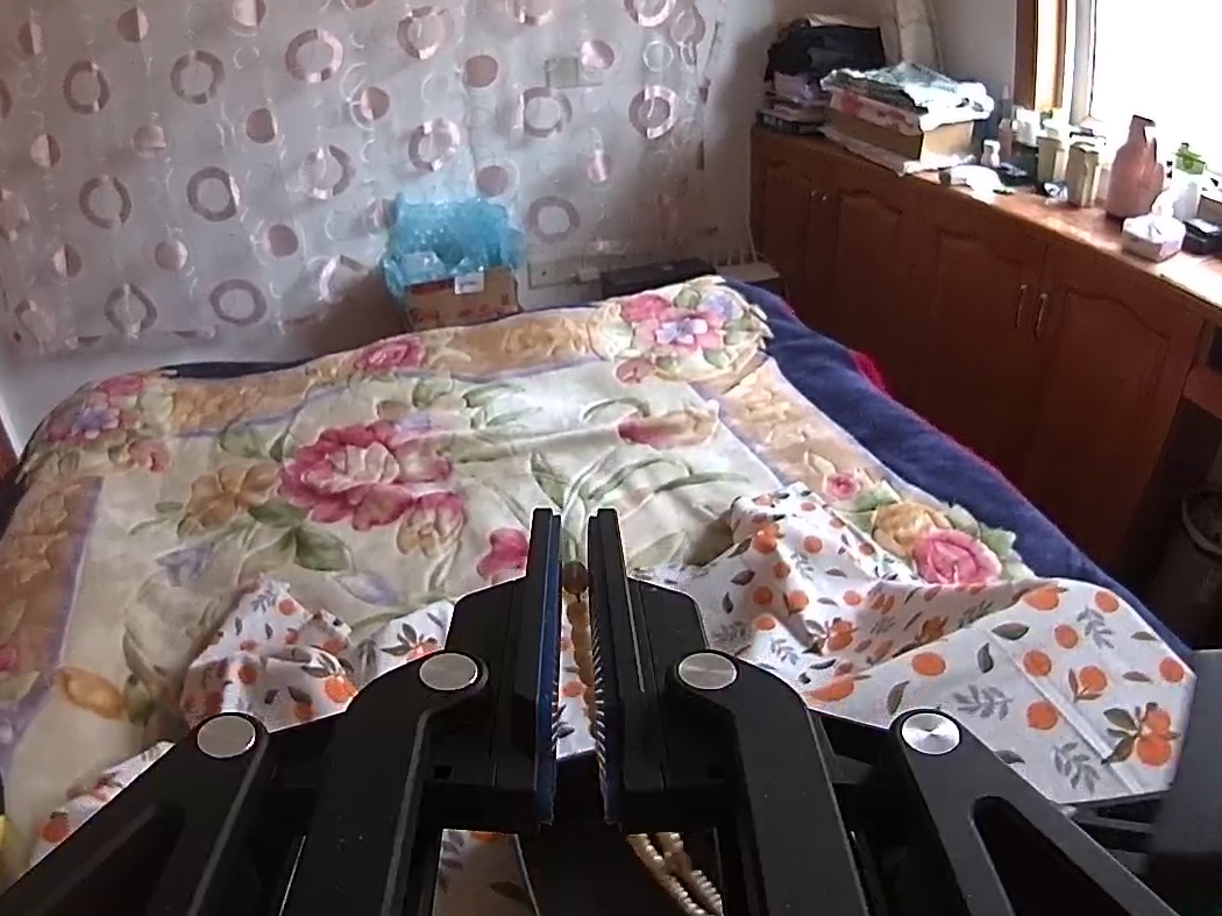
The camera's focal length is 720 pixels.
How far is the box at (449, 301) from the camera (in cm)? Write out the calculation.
True size ≈ 29.8 cm
Endpoints: (404, 310), (517, 288)
Size in pixels = √((517 − 404)² + (310 − 288)²) = 115 px
Depth = focal length × true size / size in pixels = 720 × 29.8 / 115 = 186.6 cm
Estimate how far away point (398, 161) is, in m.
1.88
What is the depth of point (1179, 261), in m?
1.01
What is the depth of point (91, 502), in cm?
88.5
